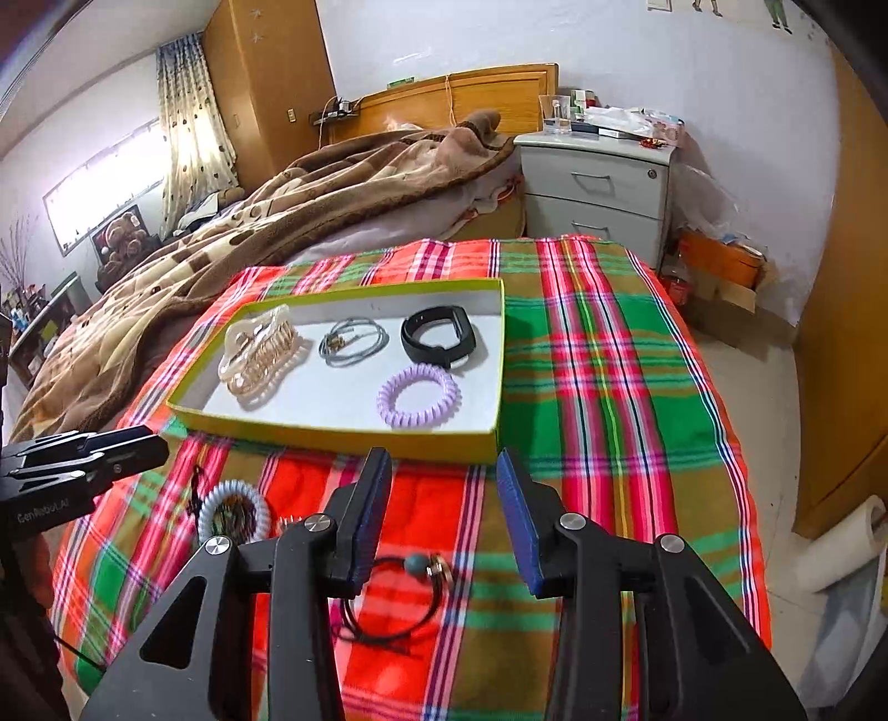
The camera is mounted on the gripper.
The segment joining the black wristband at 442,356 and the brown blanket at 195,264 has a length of 89 cm.
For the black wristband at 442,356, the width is 5 cm.
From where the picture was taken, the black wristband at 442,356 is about 24 cm away.
